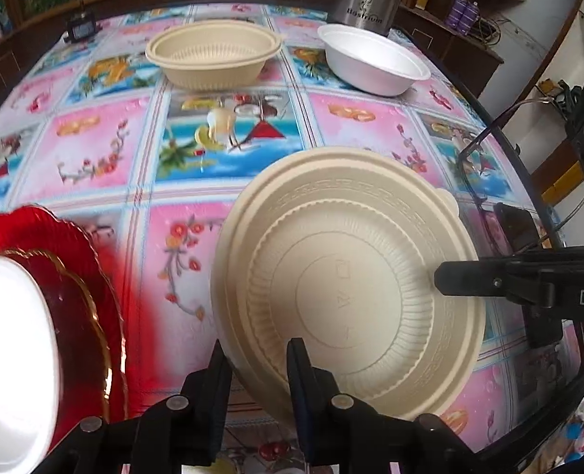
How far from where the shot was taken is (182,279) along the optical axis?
0.171m

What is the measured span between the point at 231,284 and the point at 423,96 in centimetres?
41.0

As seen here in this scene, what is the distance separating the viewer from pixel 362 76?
0.295 meters

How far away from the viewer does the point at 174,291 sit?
16.6cm

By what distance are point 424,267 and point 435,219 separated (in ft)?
0.100

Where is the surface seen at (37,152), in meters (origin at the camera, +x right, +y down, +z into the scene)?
(-0.258, -0.101, 0.204)

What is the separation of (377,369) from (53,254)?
0.677ft

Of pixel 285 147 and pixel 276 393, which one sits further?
pixel 285 147

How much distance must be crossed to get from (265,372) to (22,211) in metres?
0.179

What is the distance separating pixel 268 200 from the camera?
0.137m

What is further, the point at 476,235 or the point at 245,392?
the point at 476,235

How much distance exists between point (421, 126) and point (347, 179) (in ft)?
0.754

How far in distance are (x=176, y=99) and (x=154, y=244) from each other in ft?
0.564

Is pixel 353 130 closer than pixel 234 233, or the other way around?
pixel 234 233

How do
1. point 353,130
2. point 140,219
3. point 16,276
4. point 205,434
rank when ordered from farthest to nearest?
point 353,130 → point 140,219 → point 16,276 → point 205,434

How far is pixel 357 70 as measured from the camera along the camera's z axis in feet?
0.941

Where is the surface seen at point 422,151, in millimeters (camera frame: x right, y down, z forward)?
(144, -97, 287)

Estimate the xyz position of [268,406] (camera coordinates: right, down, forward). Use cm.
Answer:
(-0.8, 6.9, 10.3)

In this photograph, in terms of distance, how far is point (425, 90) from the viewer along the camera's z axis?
1.252 feet

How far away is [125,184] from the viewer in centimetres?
19.9

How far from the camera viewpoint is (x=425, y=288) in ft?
0.534

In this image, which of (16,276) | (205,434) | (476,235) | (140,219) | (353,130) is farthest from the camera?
(353,130)

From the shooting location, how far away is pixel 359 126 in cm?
28.3
